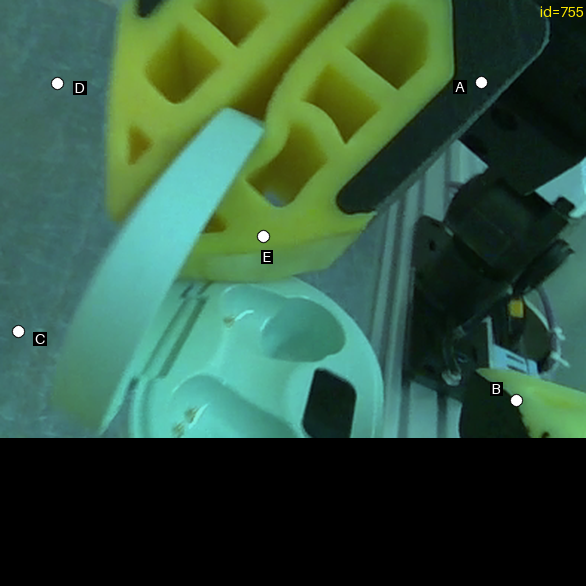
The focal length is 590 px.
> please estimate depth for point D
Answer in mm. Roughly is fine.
570
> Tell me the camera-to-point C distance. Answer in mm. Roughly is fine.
376
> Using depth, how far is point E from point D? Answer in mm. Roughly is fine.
555
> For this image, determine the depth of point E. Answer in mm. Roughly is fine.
89
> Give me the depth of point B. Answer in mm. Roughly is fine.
81
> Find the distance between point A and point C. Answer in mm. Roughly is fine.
370
